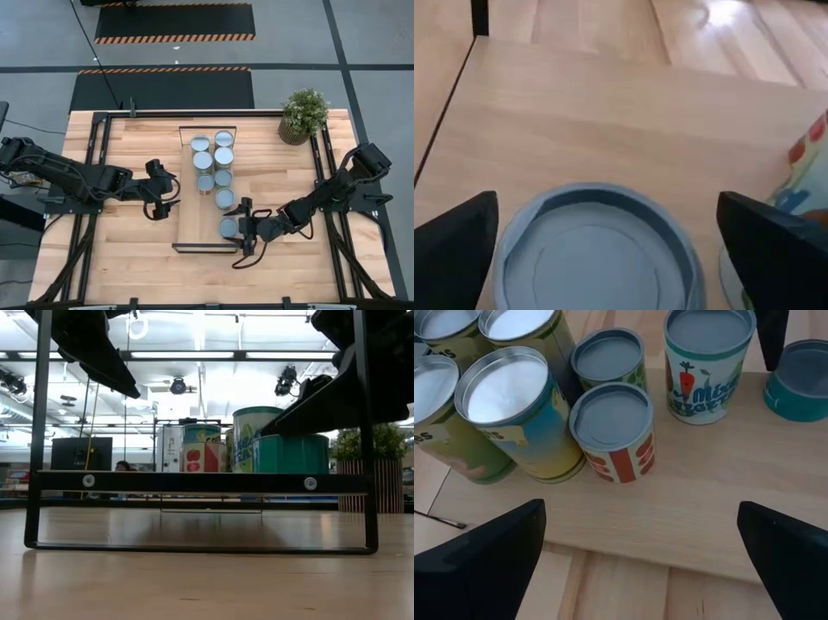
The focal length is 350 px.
[request] Looking at this photo, what's the depth of the teal can near <594, 249>? Use metres.
[reply] 0.113
[request] Range to the surface at <734, 111>? Use metres.
[reply] 0.238
[request] Estimate the camera's range to the surface at <500, 43>. Use metres.
[reply] 0.222
[request] i need the depth for the surface at <457, 221>
Use metres.
[reply] 0.077
[request] How far is the surface at <626, 153> from where the picture was taken? Use metres.
[reply] 0.187
